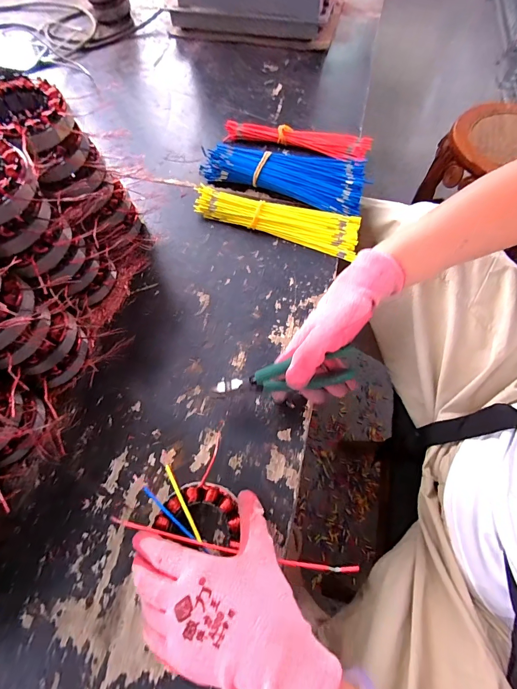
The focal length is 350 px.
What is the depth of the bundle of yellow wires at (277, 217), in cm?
50.7
